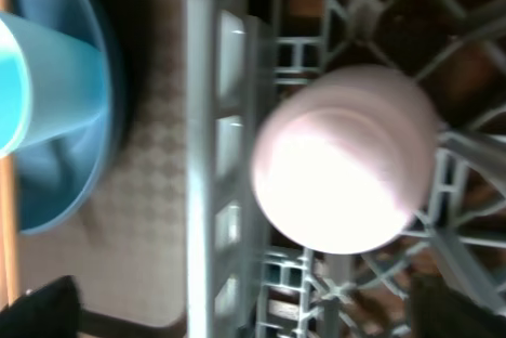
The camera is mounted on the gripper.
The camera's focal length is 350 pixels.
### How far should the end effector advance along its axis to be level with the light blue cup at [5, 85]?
Roughly 136mm.

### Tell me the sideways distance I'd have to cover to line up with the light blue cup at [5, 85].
Left 136mm.

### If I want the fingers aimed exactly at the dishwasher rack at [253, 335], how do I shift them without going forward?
Right 12mm, down 125mm.

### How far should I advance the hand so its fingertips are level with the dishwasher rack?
Roughly 99mm.

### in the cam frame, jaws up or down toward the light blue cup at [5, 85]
Up.

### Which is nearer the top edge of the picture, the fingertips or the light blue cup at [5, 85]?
The light blue cup at [5, 85].

